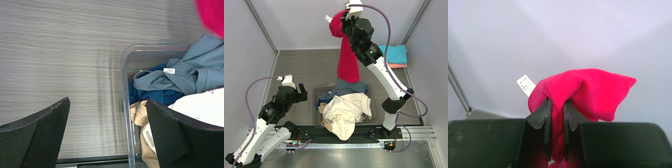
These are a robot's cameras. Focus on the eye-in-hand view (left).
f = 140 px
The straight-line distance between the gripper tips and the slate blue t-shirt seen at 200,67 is 270 millimeters.
